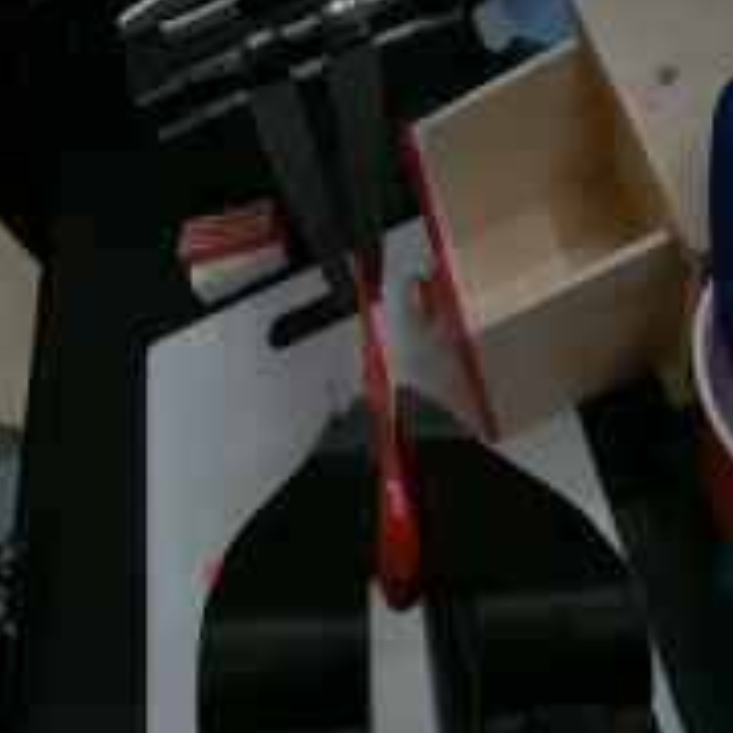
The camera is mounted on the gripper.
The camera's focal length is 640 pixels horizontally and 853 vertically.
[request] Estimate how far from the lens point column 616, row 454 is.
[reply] 36.1 cm.
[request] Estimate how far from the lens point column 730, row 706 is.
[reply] 29.9 cm.
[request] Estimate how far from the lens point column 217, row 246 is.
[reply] 45.4 cm.
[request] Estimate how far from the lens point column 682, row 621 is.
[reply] 31.8 cm.
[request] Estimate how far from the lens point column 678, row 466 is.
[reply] 34.5 cm.
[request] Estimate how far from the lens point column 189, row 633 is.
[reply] 38.0 cm.
